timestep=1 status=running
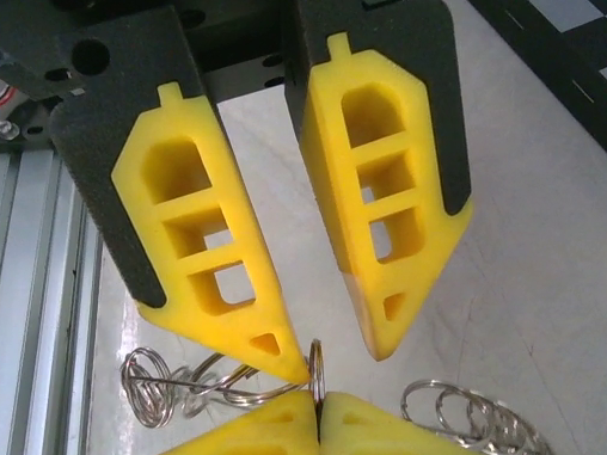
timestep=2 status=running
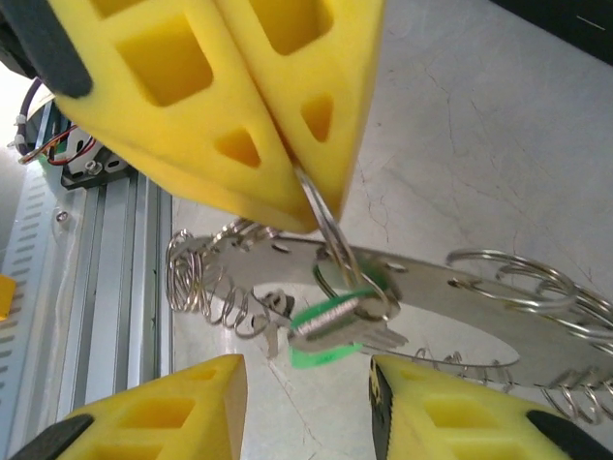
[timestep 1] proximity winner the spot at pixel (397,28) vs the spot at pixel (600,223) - the spot at pixel (397,28)
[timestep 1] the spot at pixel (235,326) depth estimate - 9 cm
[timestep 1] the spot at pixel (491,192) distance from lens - 32 cm
